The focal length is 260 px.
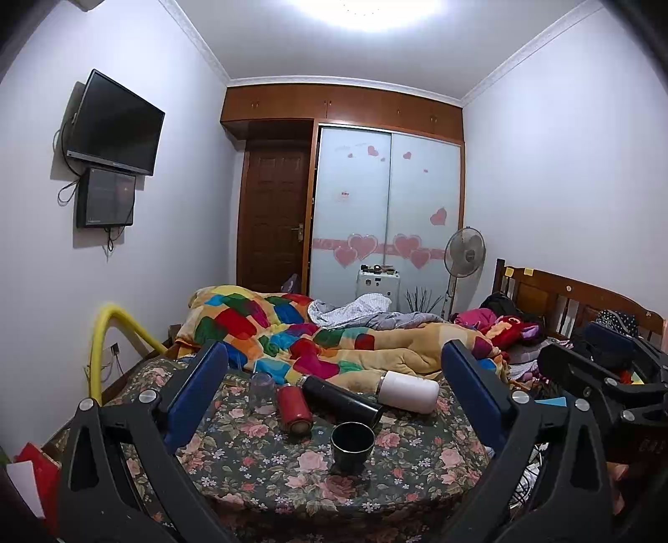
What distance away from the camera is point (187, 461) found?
33.1 cm

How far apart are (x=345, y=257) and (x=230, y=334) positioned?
5.521ft

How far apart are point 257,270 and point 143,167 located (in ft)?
6.748

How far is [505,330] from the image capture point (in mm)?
1060

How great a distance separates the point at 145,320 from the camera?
136.2cm

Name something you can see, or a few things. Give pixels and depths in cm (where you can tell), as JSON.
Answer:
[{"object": "floral bedspread", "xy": [259, 468], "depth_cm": 34.5}, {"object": "clear glass", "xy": [262, 386]}, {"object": "red bottle", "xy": [293, 408], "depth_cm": 45.8}, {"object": "black flask", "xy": [342, 400], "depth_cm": 49.6}, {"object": "white flask", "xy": [407, 391], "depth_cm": 51.2}, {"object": "dark cup", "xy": [352, 446], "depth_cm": 38.6}]

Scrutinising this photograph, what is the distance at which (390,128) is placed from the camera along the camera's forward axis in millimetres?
2242

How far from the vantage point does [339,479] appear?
0.339m

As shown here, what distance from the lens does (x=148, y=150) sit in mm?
1127

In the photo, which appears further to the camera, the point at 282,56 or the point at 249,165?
the point at 249,165

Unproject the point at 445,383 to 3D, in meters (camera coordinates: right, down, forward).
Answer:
(0.352, 0.365, 0.707)

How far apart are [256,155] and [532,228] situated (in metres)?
2.994

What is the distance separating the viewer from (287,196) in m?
2.945

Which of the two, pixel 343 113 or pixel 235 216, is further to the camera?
pixel 235 216

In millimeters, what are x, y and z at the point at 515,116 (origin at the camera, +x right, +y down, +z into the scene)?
(1382, -1164, 1334)

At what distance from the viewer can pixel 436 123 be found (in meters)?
2.237

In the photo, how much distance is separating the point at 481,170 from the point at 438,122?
2.400 feet

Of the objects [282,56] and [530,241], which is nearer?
[530,241]
